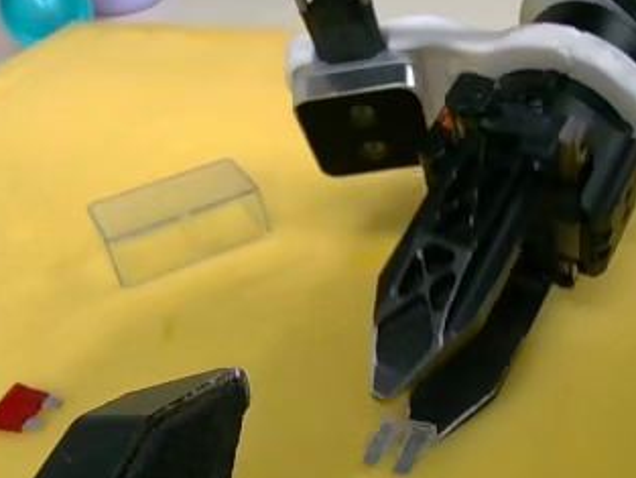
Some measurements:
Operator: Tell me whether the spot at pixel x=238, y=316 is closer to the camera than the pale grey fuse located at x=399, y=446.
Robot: no
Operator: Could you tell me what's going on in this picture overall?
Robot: A robot arm with a black two-fingered gripper reaches down over a yellow surface, with its fingertips at a small clear piece with prongs. A clear plastic box or cover and a small red piece also lie on the surface. Part of another black gripper finger shows at the bottom edge, and shiny rounded shapes are in the top left corner.
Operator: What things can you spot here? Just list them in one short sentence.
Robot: I can see a robot arm with a black gripper, another black gripper finger, a clear plastic box or cover, a small red piece with prongs, a small clear piece with prongs, a yellow surface and some shiny rounded shapes.
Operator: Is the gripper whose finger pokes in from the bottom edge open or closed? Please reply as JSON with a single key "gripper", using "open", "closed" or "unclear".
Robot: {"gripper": "unclear"}
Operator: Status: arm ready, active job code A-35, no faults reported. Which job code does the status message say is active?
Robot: Job code A-35
